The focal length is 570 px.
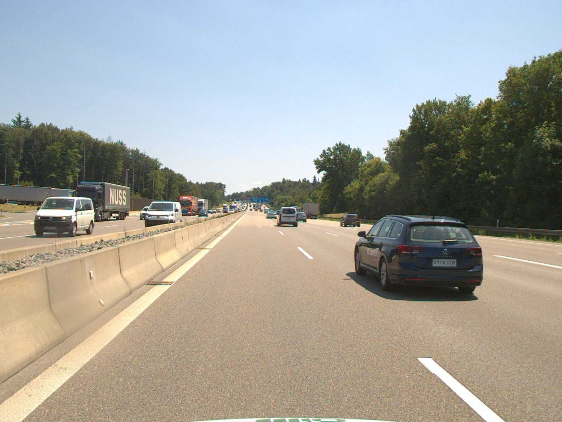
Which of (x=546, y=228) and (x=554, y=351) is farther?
(x=546, y=228)

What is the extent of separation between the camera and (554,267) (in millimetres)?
17214

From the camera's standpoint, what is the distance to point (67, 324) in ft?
21.8

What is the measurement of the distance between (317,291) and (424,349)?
4516mm

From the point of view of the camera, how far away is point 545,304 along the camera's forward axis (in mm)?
9945

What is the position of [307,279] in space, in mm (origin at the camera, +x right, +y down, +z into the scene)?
(588, 1464, 12717)

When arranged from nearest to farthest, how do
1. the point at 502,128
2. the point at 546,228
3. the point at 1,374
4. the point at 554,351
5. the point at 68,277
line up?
the point at 1,374
the point at 554,351
the point at 68,277
the point at 546,228
the point at 502,128

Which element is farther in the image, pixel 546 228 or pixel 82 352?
pixel 546 228

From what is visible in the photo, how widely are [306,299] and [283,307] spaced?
38.8 inches

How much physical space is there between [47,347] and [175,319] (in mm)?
2307

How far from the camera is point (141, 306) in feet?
29.3

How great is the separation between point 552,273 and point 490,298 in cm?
634

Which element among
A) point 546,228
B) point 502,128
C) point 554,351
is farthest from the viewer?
point 502,128

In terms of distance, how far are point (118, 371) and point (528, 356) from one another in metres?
4.35

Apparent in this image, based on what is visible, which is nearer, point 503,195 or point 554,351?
point 554,351

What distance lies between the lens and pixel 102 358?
5.86 m

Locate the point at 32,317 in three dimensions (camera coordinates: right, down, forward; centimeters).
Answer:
(-260, 106, 590)

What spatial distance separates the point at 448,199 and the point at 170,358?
71.8 metres

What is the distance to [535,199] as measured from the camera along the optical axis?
171 feet

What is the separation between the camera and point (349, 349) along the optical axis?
21.1 ft

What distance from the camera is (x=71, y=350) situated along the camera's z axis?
607cm

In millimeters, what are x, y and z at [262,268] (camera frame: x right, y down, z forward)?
(-493, 1446, 14859)

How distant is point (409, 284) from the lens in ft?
31.4
